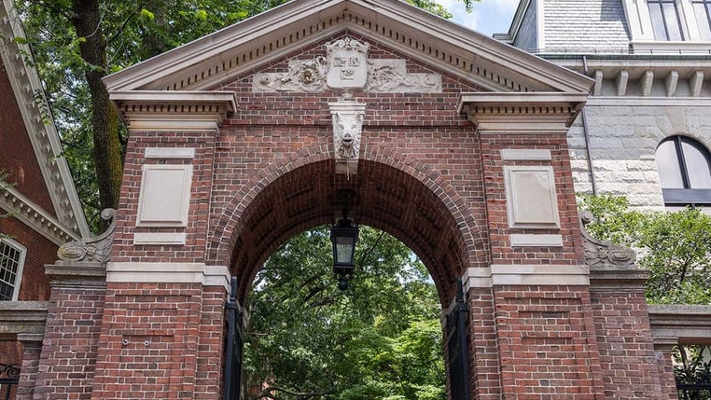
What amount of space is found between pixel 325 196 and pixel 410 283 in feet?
44.1

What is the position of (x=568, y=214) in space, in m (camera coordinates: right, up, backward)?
(2.68, -0.19, -7.89)

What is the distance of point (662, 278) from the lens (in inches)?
429

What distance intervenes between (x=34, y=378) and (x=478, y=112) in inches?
255

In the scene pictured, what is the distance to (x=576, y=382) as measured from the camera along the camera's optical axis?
23.4 feet

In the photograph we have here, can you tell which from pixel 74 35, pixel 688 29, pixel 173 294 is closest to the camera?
pixel 173 294

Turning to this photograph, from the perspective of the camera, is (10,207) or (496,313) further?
(10,207)

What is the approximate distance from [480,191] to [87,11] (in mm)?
8641

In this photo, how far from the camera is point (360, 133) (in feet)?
27.2

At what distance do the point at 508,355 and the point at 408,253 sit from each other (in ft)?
42.9

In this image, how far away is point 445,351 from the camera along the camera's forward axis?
9969 millimetres

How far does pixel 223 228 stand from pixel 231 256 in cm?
66

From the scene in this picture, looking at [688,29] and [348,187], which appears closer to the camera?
[348,187]

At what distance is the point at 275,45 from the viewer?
858 cm

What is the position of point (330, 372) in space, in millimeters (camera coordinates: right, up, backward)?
(-858, -5977, -21565)

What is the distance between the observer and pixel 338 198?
31.2ft

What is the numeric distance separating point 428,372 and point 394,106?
1076 centimetres

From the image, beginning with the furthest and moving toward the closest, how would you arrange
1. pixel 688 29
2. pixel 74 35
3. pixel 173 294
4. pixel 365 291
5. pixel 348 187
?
1. pixel 365 291
2. pixel 688 29
3. pixel 74 35
4. pixel 348 187
5. pixel 173 294

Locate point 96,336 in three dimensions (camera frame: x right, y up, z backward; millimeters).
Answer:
(-3103, -1632, -7422)

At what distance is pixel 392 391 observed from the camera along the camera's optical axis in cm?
1675

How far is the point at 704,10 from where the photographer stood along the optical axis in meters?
16.2

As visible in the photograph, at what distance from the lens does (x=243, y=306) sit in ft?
32.8

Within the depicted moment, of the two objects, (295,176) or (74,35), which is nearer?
(295,176)
